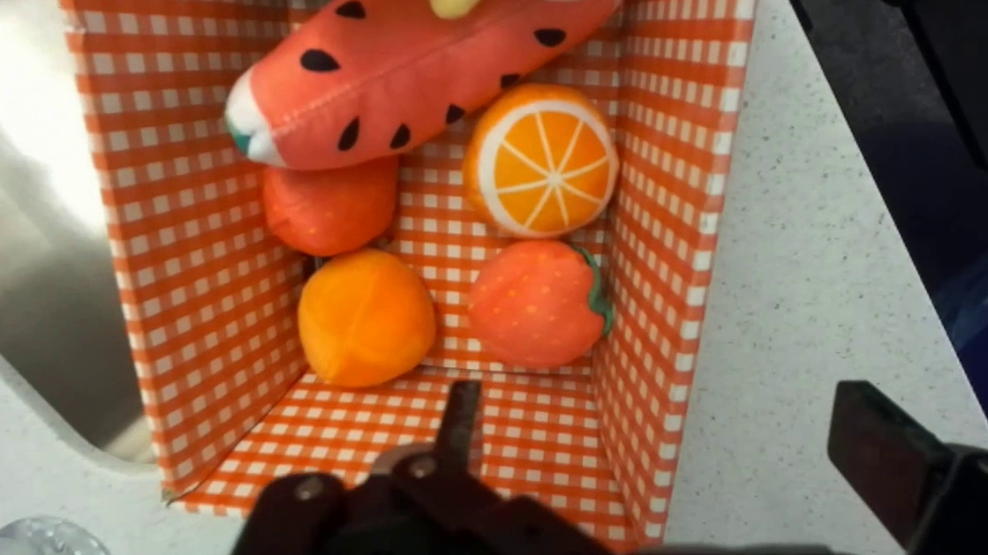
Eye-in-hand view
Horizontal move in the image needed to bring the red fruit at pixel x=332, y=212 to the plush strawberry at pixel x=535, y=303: right.
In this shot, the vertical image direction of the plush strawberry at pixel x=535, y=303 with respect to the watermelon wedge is down.
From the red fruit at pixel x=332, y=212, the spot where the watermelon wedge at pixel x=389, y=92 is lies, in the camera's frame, 0.03 m to the right, 0.03 m up and 0.04 m back.
